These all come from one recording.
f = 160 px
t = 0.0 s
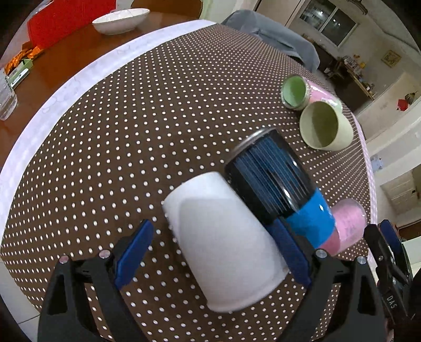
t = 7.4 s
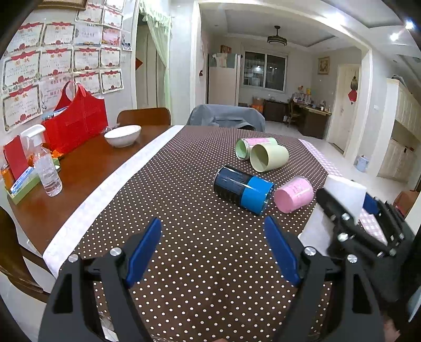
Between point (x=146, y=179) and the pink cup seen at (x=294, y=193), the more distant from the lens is point (x=146, y=179).
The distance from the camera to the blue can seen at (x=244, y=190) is 29.3 centimeters.
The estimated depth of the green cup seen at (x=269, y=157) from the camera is 40.4 centimeters.
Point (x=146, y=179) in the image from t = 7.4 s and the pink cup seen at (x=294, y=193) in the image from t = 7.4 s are 35.1 centimeters apart.
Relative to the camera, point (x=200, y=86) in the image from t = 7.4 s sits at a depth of 258.2 centimeters.
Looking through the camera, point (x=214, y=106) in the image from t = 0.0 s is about 23.6 centimeters away.
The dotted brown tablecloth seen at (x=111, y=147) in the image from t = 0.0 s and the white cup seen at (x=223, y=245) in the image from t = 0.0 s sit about 16.9 centimeters from each other.
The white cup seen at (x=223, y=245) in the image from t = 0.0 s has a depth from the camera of 10.4 centimeters.
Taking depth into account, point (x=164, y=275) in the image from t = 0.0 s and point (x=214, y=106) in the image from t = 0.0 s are 23.5 centimeters apart.
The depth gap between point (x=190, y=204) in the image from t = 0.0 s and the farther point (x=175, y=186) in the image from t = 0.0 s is 5.7 centimeters.
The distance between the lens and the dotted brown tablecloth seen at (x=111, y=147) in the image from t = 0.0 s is 17.1 centimeters.
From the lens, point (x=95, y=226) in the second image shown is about 24.9 centimeters away.
